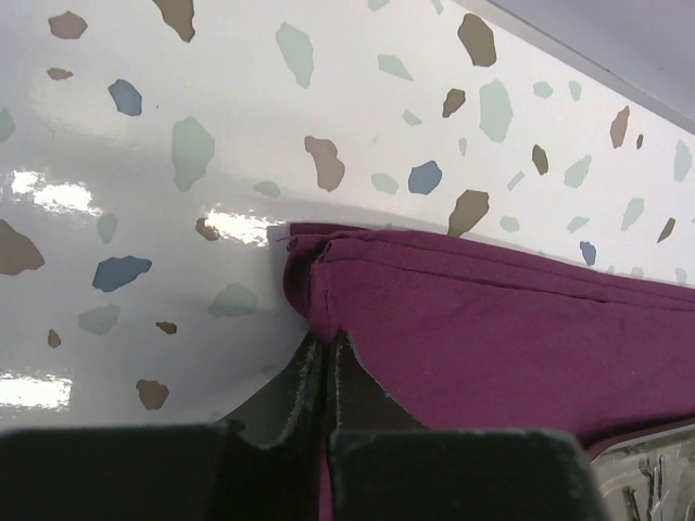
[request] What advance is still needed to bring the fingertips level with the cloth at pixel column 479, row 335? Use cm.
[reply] 1.6
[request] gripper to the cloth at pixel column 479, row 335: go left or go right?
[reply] right
